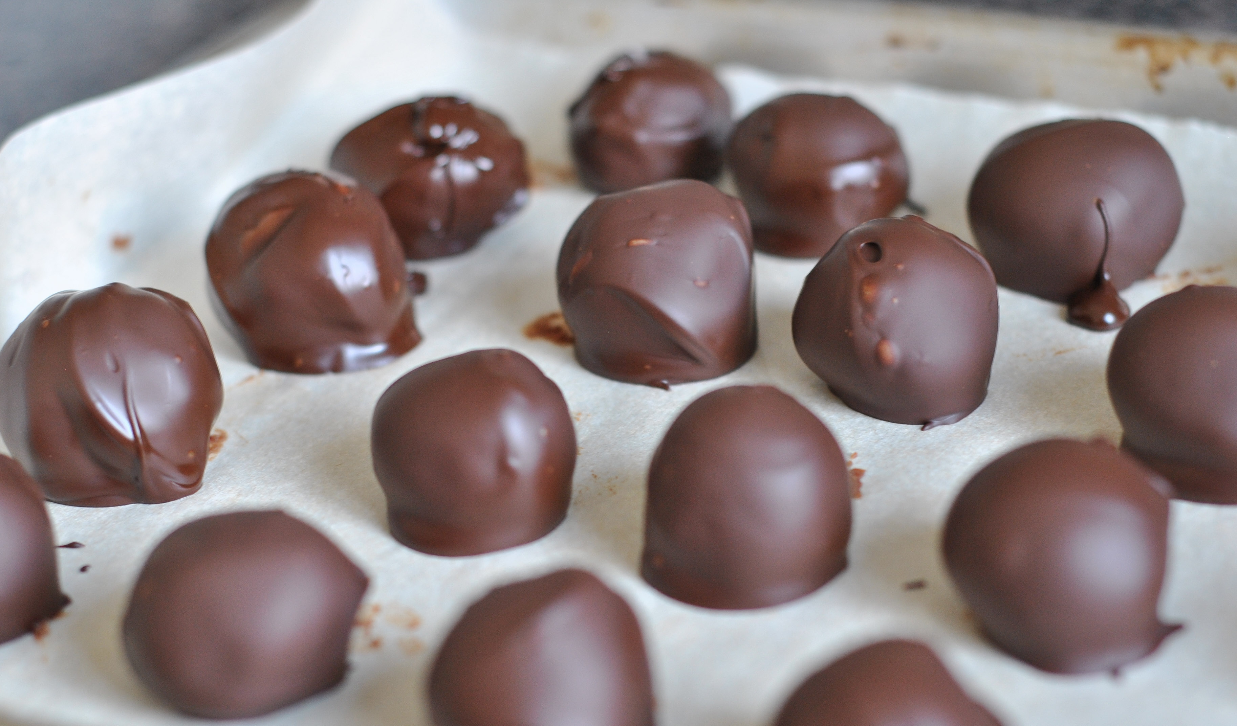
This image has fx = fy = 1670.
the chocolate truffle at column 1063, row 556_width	3.1 centimeters.
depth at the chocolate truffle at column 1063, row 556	21.4 centimeters.
